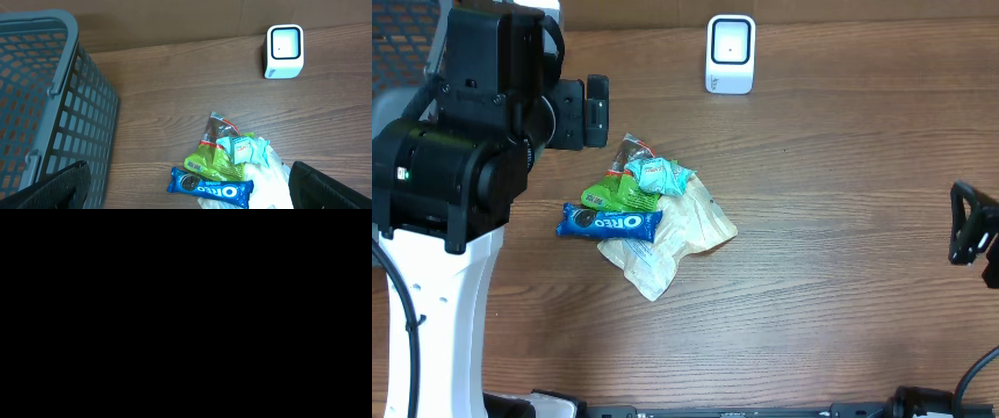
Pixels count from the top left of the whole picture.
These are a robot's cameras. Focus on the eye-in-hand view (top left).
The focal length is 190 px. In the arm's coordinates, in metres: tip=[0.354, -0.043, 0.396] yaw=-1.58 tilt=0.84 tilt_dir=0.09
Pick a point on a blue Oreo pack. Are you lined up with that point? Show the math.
Blue Oreo pack: pixel (210, 188)
Going straight down, the gripper lands at: (202, 179)
Offset right in the image ~ 0.016 m
Offset up in the image ~ -0.021 m
Image right, in the arm's axes = (cos(yaw), sin(yaw)) = (cos(-1.58), sin(-1.58)) = (-0.009, -1.000)
Image up, in the arm's axes = (-sin(yaw), cos(yaw)) = (1.000, -0.009)
Move = offset right * image right + offset up * image up = 0.016 * (-0.009, -1.000) + (-0.021) * (1.000, -0.009) = (-0.021, -0.016) m
Target = tip + move = (0.354, -0.043) + (-0.021, -0.016) = (0.333, -0.059) m
Length of the move = sqrt((-0.021)**2 + (-0.016)**2) = 0.026 m
Lined up (within 0.02 m)? 0.026 >= 0.02, so no
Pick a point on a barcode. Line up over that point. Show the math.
Barcode: pixel (194, 166)
Going straight down, the gripper lands at: (202, 179)
Offset right in the image ~ -0.021 m
Offset up in the image ~ 0.029 m
Image right, in the arm's axes = (cos(yaw), sin(yaw)) = (cos(-1.58), sin(-1.58)) = (-0.009, -1.000)
Image up, in the arm's axes = (-sin(yaw), cos(yaw)) = (1.000, -0.009)
Move = offset right * image right + offset up * image up = -0.021 * (-0.009, -1.000) + 0.029 * (1.000, -0.009) = (0.029, 0.021) m
Target = tip + move = (0.354, -0.043) + (0.029, 0.021) = (0.383, -0.022) m
Length of the move = sqrt(0.029**2 + 0.021**2) = 0.036 m
Lined up already (within 0.02 m)? 0.036 >= 0.02, so no
